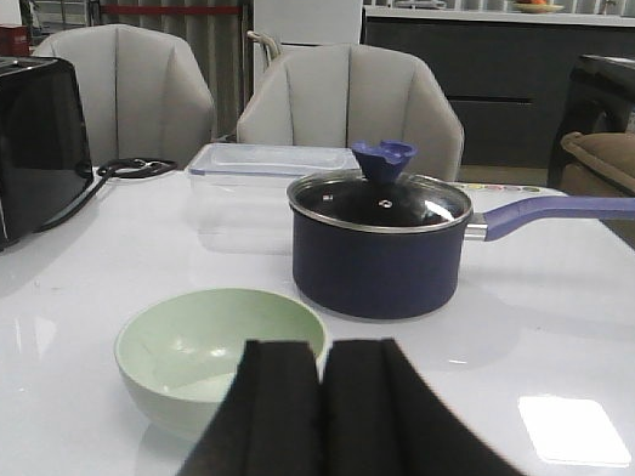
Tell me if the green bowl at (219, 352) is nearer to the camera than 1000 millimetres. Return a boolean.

true

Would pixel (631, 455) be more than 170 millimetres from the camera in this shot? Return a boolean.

true

